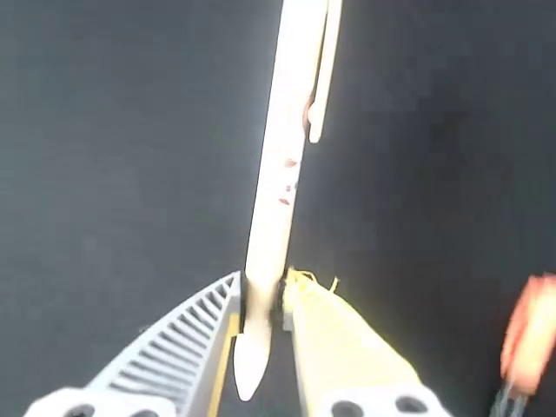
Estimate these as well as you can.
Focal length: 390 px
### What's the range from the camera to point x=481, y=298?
18.8 cm

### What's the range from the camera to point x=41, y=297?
21.1 cm

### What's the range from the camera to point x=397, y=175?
19.1 cm

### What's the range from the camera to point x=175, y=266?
20.4 cm

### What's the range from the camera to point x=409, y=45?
18.9 cm

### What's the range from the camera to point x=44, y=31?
21.0 cm

